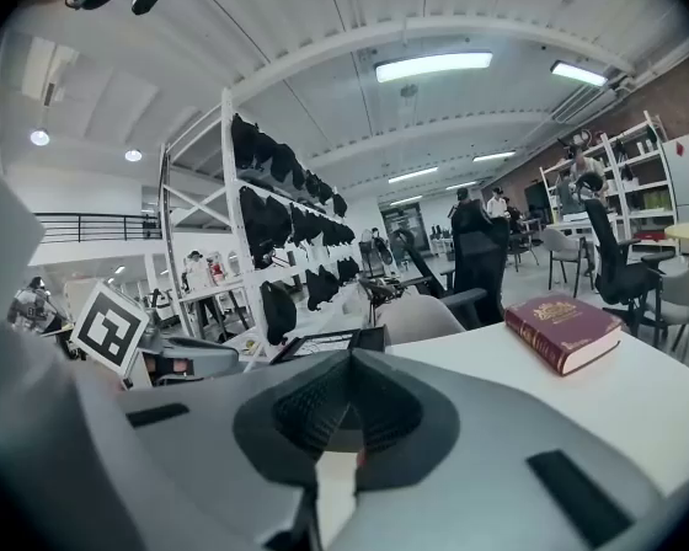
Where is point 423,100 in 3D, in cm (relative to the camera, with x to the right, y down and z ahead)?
(108.5, -240.8, 178.7)

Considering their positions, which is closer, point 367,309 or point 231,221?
point 231,221

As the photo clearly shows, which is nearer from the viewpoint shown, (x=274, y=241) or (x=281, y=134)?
(x=274, y=241)

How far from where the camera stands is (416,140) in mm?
2756

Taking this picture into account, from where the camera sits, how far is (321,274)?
122.4 cm

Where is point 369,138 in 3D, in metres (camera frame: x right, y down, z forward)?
(0.413, -2.312, 2.630)

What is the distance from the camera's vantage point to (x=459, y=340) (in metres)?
0.385

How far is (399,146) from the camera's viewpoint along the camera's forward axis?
2904 millimetres

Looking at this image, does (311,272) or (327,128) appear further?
(327,128)

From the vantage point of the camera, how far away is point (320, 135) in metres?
2.328

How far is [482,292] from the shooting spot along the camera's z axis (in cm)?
66.0

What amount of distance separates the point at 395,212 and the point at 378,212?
44.6 cm

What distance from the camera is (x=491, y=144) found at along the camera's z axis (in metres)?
2.903

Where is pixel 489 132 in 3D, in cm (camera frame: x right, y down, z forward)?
(287.7, -281.1, 244.8)

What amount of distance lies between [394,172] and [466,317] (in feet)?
14.451

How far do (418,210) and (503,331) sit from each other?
4.469 meters

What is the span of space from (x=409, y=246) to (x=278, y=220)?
1.022 meters

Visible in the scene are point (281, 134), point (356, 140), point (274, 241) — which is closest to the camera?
point (274, 241)

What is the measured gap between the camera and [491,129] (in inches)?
92.38

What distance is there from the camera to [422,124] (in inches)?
93.31

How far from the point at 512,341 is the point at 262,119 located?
2.779m

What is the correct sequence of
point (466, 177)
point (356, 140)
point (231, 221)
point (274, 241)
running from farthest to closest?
point (466, 177) > point (356, 140) > point (274, 241) > point (231, 221)

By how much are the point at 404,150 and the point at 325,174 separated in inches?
66.19
